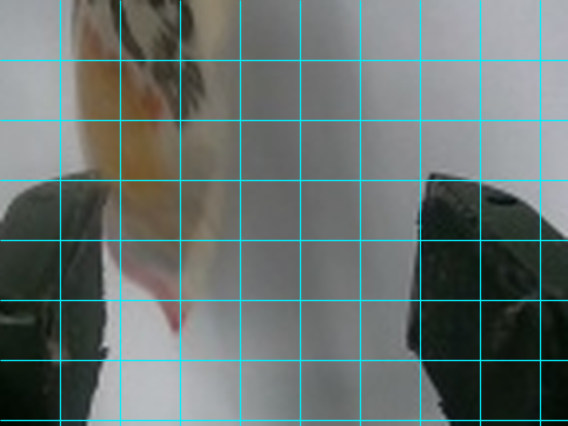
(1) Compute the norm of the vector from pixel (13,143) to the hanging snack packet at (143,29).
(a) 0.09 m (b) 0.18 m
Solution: b
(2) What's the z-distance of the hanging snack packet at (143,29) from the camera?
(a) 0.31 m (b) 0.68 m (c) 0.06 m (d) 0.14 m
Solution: d
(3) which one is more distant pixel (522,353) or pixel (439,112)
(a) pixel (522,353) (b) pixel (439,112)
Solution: b
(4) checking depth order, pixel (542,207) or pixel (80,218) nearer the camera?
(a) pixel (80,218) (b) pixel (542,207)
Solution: a
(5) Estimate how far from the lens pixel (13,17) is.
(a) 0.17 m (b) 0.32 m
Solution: b
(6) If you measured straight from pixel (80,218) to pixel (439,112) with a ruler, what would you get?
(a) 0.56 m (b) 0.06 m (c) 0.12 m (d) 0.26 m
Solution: d
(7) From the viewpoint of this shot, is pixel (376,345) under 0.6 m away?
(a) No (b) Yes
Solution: b
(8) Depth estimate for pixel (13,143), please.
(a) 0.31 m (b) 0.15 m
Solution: a
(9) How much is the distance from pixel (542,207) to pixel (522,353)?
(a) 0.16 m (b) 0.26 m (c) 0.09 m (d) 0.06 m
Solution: b
